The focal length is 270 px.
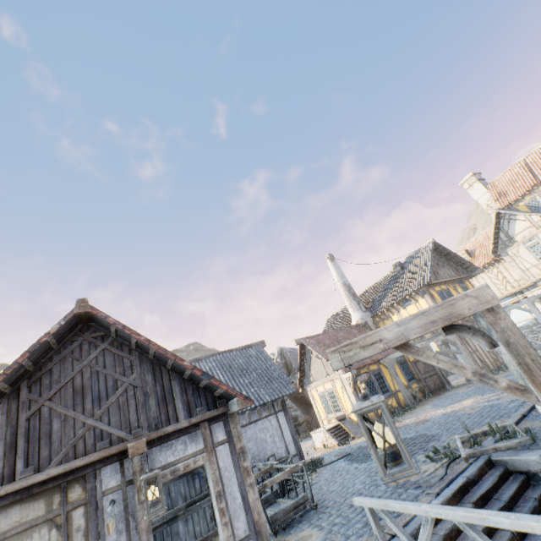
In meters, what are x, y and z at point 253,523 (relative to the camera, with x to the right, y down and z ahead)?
(-0.36, 5.26, 5.62)

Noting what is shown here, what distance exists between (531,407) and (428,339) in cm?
923

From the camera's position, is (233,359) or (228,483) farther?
(233,359)

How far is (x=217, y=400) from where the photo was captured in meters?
6.41

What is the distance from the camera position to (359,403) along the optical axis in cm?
226

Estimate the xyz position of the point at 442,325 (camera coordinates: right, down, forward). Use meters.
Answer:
(1.48, 0.47, 2.32)

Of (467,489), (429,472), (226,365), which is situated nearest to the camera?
(467,489)

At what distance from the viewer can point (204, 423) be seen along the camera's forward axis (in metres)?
6.23

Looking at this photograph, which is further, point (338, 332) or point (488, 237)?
point (488, 237)

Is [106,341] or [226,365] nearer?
[106,341]

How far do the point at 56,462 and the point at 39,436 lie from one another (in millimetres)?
573

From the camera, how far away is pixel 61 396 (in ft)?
17.5

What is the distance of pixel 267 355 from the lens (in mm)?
14477

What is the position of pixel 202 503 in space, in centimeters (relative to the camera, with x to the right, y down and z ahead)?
(-214, 732, 851)

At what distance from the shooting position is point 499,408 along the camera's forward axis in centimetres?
944

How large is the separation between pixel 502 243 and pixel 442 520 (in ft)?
80.0

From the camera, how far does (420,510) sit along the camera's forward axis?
312 cm

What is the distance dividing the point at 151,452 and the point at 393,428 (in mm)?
5551

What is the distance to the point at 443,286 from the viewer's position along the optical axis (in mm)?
18234

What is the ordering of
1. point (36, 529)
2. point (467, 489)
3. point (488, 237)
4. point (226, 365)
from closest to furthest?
point (36, 529), point (467, 489), point (226, 365), point (488, 237)

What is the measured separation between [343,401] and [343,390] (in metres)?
0.66

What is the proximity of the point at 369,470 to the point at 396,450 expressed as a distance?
27.8 ft

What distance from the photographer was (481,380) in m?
2.19
